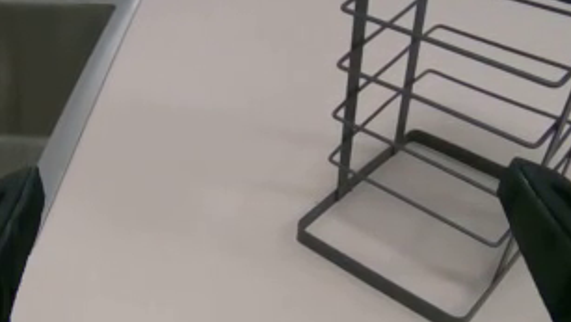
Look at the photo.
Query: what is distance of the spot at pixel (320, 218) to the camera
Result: 356 mm.
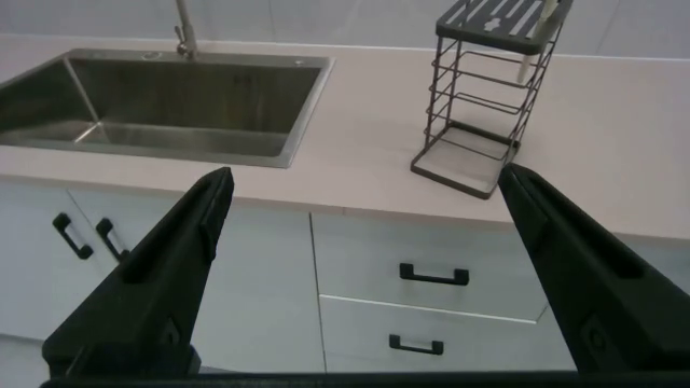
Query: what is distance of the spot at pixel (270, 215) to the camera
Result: 422 mm.
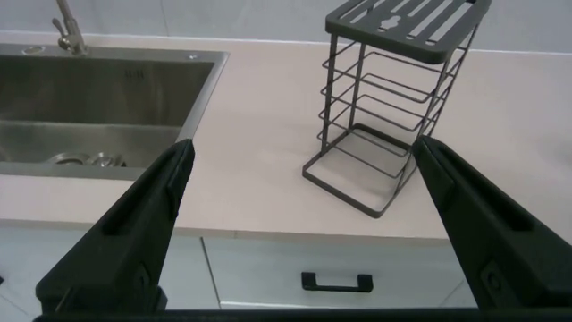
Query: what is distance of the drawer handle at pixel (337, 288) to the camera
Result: 378 mm.
